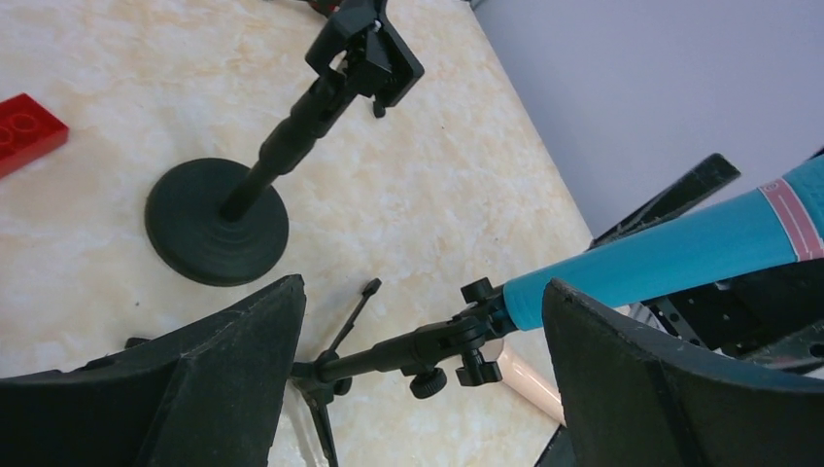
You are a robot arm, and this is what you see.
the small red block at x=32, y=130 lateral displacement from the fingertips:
Left 24.7 cm.
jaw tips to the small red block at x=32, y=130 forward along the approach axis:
14.0 cm.
